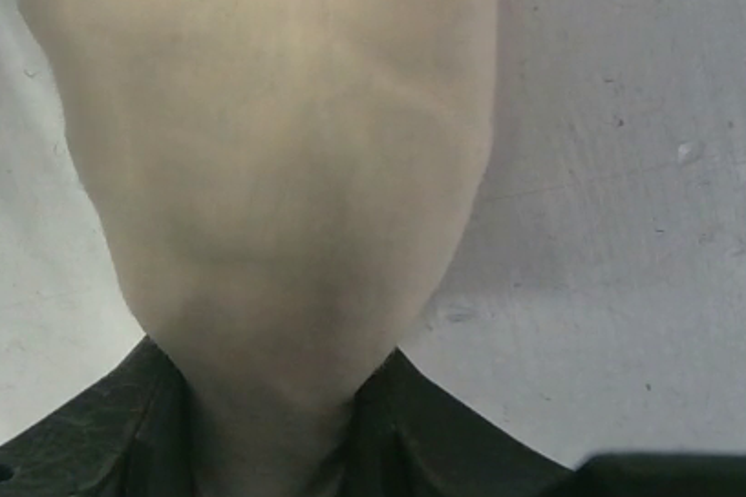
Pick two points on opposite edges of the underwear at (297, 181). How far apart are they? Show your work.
Actual size ≈ 5.1 cm
Edge pixels: (109, 242), (493, 118)
Apparent size = √((493 - 109)² + (242 - 118)²) = 404 px
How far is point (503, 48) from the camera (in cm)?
11.9
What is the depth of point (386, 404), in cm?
9.6
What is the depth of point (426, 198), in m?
0.09
